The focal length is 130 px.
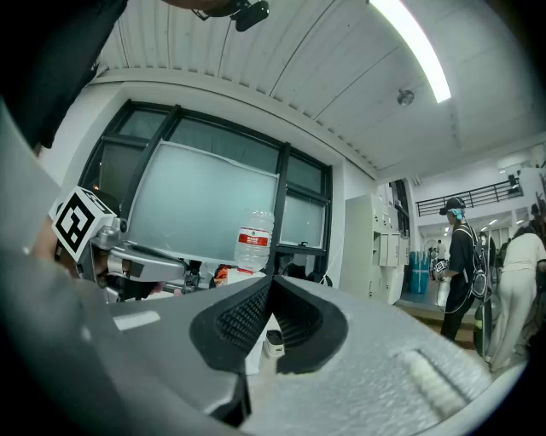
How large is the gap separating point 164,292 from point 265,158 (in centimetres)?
202.9

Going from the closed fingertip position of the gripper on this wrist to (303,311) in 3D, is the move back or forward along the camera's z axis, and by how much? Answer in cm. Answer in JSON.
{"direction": "back", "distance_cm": 4.4}

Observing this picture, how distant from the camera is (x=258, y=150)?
1.731m

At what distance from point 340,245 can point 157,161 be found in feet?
8.232

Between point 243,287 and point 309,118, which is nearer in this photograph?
point 243,287

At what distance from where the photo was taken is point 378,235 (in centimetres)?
135.4

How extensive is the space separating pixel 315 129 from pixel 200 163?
1611 millimetres

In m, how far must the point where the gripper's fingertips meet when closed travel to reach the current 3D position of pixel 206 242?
1.380

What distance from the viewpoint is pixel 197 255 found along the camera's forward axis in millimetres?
1210

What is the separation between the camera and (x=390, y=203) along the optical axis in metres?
2.599

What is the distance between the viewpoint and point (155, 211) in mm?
1076

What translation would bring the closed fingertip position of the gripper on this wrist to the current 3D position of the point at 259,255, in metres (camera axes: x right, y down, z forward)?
(-0.076, 0.219, 0.698)

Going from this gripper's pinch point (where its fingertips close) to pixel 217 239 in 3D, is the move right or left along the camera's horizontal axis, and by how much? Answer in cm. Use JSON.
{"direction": "left", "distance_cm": 59.5}

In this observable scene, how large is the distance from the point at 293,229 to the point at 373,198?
1115 millimetres

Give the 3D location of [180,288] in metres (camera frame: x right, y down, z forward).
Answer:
(-0.948, 0.769, 1.050)

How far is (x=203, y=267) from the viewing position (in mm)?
1281

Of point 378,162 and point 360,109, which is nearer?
point 360,109

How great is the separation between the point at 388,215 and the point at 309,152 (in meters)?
1.545

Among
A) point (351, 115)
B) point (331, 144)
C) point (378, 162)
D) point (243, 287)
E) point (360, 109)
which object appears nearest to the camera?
point (243, 287)

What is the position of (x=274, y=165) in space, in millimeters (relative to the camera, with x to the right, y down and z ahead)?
(23, -703, 1811)

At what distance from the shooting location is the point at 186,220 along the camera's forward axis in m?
1.208

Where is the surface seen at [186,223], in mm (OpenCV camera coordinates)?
(-905, 103, 1205)

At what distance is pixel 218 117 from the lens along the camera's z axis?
144.2cm

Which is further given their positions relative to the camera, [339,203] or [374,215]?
[339,203]

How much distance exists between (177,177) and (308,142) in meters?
1.775

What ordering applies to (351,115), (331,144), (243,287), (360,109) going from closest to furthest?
(243,287)
(360,109)
(351,115)
(331,144)

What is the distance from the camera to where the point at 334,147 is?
1786mm
